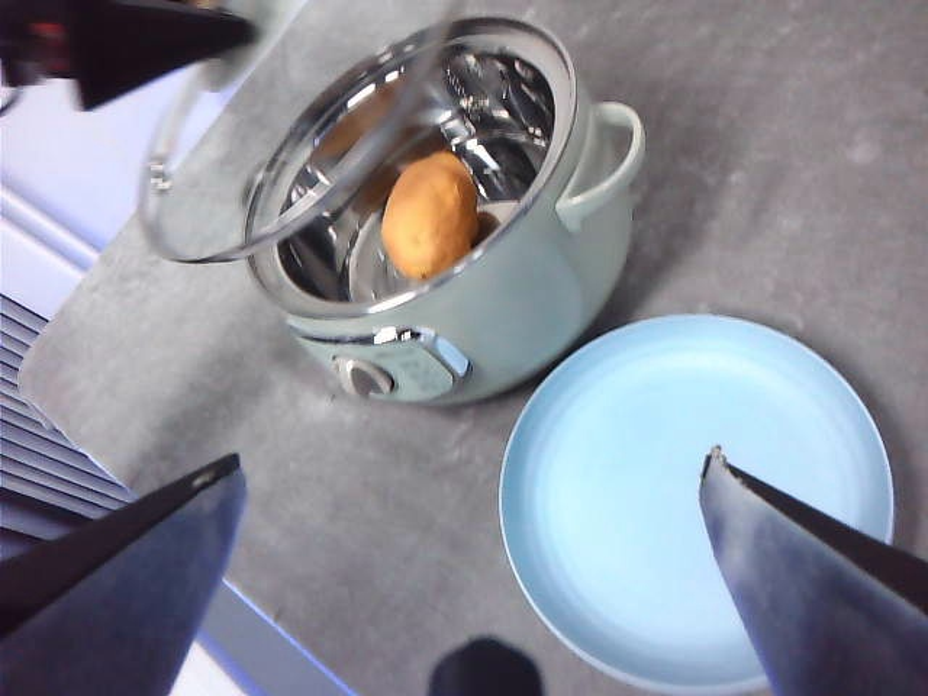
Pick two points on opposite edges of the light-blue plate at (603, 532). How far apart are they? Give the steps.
Physical span ≈ 20.2 cm
Edges: (561, 639), (811, 351)
Span in pixels = √((811 − 561)² + (639 − 351)²) = 381 px
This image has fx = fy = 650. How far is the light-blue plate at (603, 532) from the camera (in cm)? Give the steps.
Distance from the camera = focal length × physical span / span in pixels = 650 × 20.2 / 381 = 34.5 cm
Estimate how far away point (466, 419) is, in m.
0.46
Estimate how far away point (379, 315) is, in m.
0.36
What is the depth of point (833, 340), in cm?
37.3
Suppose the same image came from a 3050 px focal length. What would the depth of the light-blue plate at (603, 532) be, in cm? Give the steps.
Distance from the camera = focal length × physical span / span in pixels = 3050 × 20.2 / 381 = 161.7 cm
